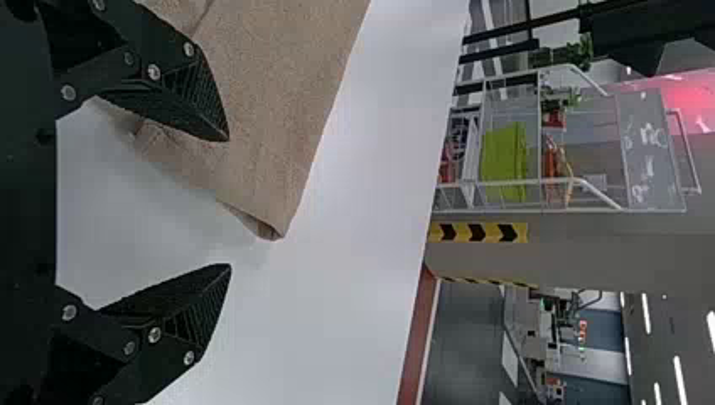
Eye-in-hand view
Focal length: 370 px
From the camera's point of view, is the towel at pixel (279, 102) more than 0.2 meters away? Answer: yes
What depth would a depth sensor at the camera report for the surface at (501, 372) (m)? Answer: 6.080 meters
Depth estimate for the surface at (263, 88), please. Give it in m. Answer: 0.299 meters
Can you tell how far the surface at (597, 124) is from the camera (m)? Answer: 2.269 meters
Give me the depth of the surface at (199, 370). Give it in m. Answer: 0.257 meters
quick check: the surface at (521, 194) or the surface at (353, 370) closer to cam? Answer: the surface at (353, 370)
